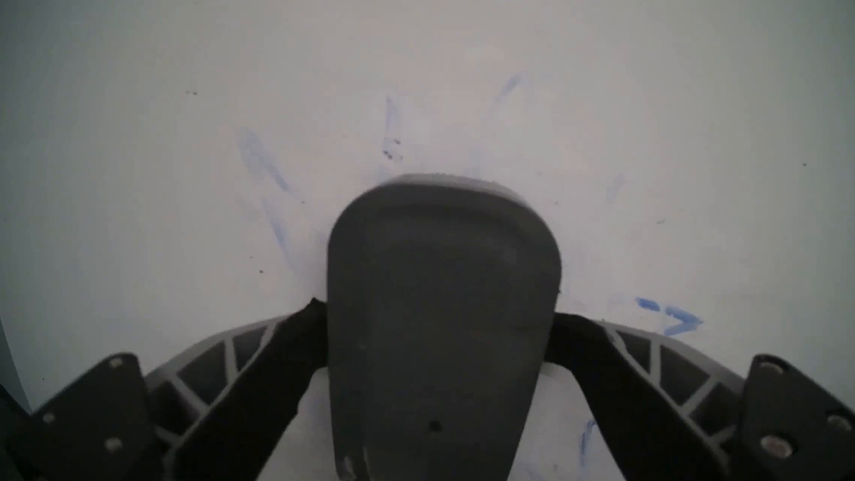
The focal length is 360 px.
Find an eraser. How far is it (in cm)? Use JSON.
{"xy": [441, 342], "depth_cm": 9.3}
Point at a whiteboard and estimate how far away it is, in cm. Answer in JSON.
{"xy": [438, 26], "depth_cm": 9.0}
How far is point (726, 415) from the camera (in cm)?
6.0
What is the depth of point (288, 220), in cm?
11.0
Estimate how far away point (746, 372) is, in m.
0.117
